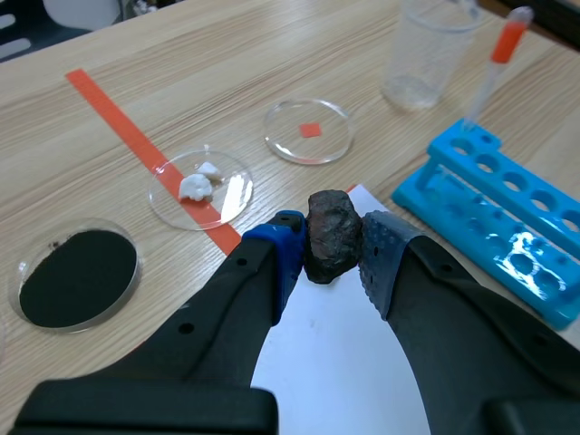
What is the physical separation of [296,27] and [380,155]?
0.778ft

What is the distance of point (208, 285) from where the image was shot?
0.092 metres

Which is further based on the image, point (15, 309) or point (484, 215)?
point (484, 215)

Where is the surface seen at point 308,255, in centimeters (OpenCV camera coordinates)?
(0.6, 1.2, 14.2)

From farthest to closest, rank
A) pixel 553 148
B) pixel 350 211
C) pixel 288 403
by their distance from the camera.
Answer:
1. pixel 553 148
2. pixel 288 403
3. pixel 350 211

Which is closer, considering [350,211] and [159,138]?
[350,211]

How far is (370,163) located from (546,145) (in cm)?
19.9

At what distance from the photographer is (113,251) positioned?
0.888 feet

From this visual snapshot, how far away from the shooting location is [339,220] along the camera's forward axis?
0.140 m

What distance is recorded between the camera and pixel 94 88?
37.4 centimetres

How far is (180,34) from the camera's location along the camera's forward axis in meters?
0.438

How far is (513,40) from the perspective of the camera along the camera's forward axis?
0.206m

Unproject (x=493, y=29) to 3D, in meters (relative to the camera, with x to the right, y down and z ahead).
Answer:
(0.284, -0.277, 0.500)

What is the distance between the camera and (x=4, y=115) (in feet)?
1.125

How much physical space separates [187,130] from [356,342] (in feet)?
0.822

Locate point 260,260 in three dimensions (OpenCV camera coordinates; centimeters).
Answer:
(-0.9, 1.1, 10.4)

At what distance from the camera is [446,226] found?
11.53 inches

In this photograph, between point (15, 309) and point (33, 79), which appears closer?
point (15, 309)

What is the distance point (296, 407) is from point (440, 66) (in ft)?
1.081

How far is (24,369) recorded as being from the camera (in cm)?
22.6

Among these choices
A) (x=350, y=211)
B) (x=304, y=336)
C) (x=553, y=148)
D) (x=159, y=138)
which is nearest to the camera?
(x=350, y=211)

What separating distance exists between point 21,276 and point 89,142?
0.138m

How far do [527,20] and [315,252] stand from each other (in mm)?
186
